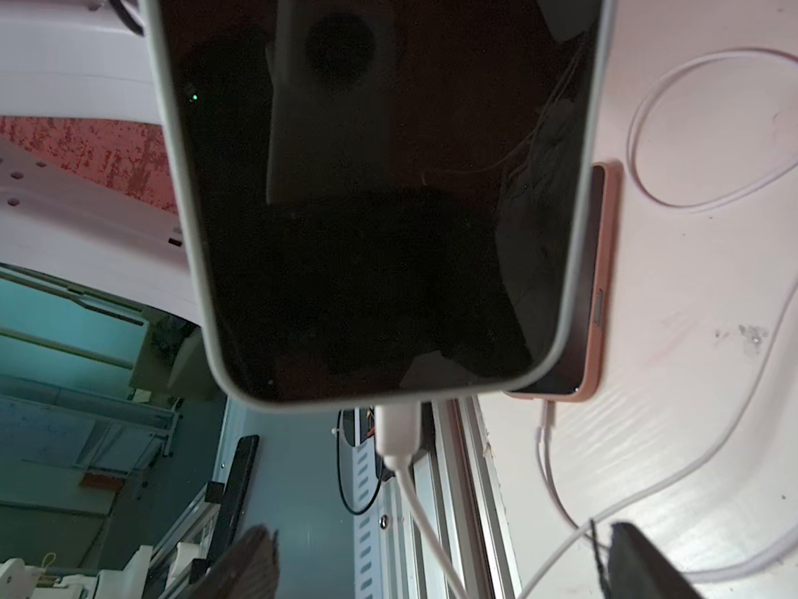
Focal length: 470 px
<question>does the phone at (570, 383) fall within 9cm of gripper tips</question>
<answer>no</answer>
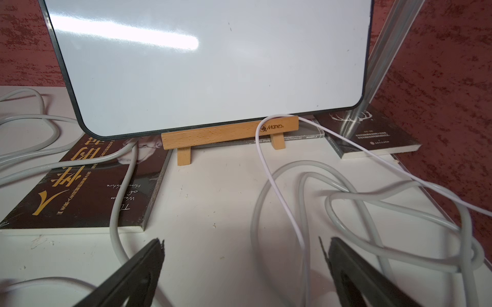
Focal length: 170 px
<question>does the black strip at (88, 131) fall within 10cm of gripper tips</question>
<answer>no</answer>
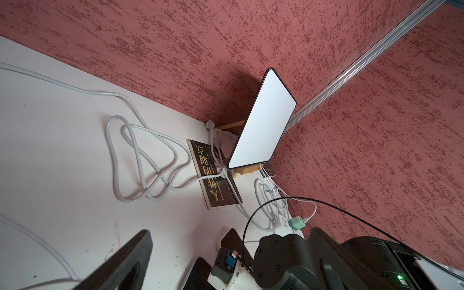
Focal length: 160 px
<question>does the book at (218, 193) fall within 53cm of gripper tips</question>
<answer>yes</answer>
